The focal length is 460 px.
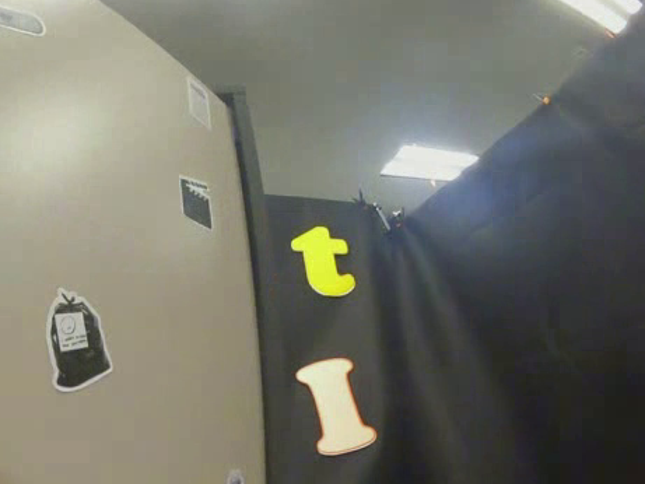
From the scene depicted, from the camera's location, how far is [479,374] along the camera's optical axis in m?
1.041

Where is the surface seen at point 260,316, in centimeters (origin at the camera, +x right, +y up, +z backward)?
(-5.4, -7.5, -38.6)

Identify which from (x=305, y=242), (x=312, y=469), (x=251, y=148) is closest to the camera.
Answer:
(x=251, y=148)

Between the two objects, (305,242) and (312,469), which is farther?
(305,242)

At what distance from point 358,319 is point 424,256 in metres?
0.305

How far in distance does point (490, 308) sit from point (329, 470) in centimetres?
60.4

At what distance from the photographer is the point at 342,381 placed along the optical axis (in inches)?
44.78

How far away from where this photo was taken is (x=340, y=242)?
1473 mm

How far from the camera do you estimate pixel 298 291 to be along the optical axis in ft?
4.229

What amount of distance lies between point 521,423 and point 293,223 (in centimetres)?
95.8

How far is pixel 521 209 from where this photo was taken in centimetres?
102.4

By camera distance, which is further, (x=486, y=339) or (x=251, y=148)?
(x=486, y=339)

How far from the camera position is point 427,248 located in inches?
53.45

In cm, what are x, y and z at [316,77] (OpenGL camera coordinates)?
(4.6, 112.6, -256.8)

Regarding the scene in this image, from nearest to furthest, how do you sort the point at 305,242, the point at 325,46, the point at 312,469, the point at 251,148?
the point at 251,148 < the point at 312,469 < the point at 305,242 < the point at 325,46

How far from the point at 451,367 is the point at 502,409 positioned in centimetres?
22.2

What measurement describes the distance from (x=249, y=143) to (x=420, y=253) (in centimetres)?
100.1

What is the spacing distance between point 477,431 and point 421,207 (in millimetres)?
764

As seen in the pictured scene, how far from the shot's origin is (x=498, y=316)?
3.420 ft

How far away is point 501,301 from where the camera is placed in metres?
1.042

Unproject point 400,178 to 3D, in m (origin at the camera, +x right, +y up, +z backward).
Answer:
(0.660, 0.590, -3.588)

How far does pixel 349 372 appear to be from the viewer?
1.160 m
